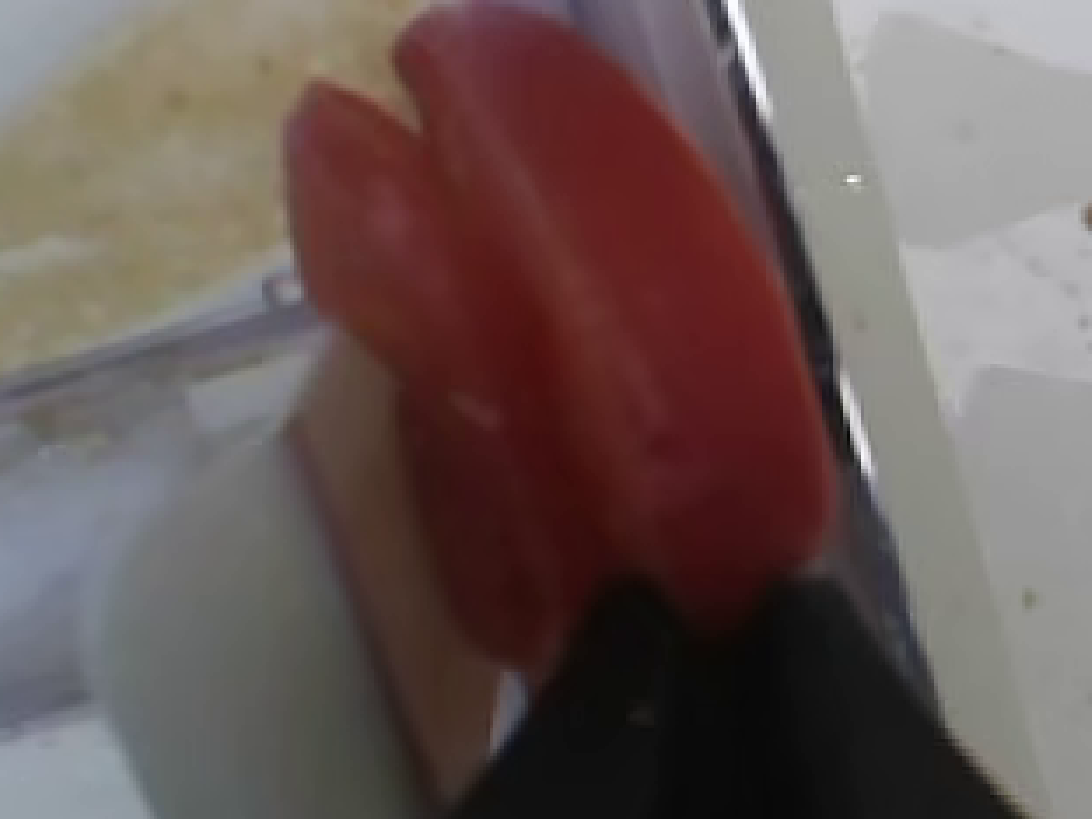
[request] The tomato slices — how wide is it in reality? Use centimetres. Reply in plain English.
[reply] Measured across, the tomato slices comes to 2.9 centimeters.
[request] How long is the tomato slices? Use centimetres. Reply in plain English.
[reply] In the real world, the longest dimension of the tomato slices is about 4.8 centimeters.
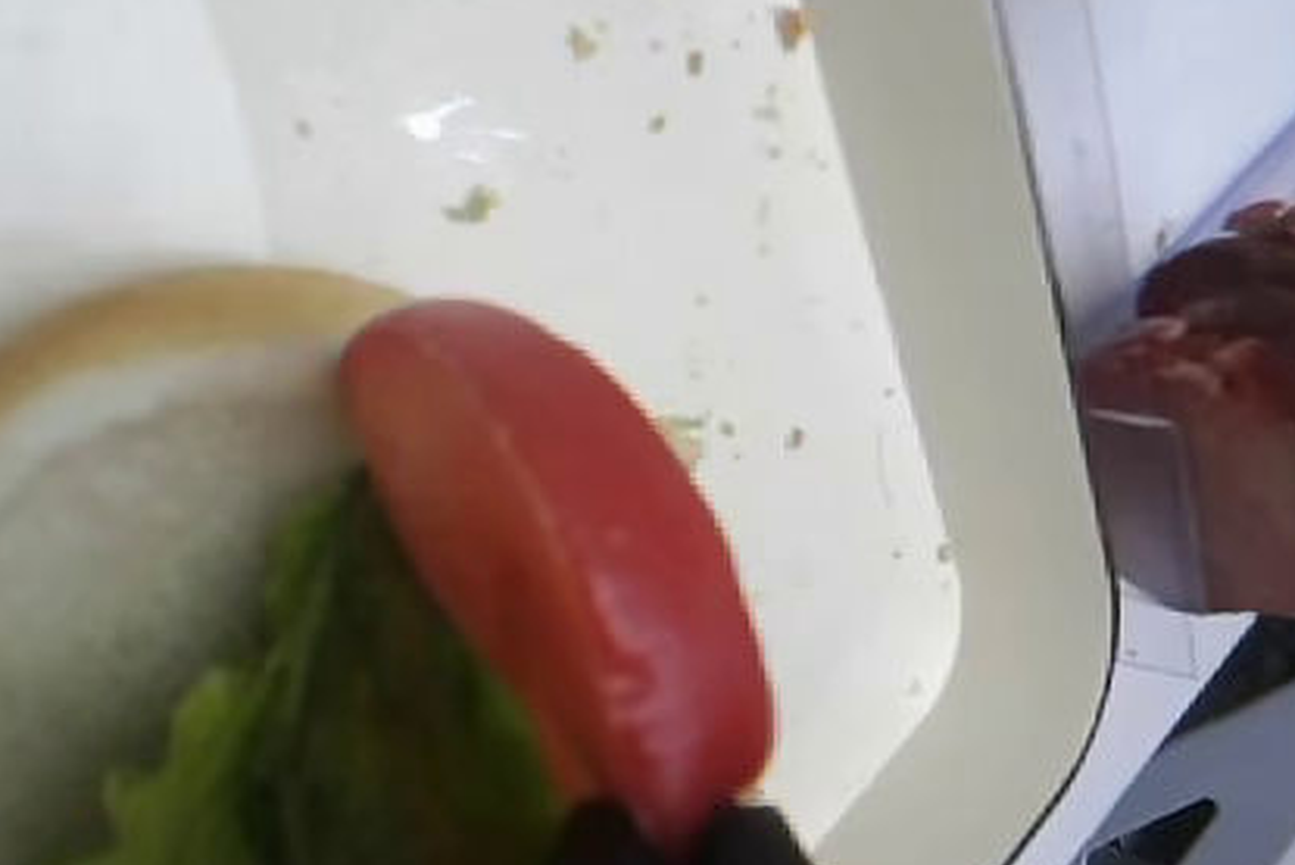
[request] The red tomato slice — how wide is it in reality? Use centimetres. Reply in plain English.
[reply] Measured across, the red tomato slice comes to 2.3 centimeters.
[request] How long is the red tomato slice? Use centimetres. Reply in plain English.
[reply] In the real world, the longest dimension of the red tomato slice is about 4.9 centimeters.
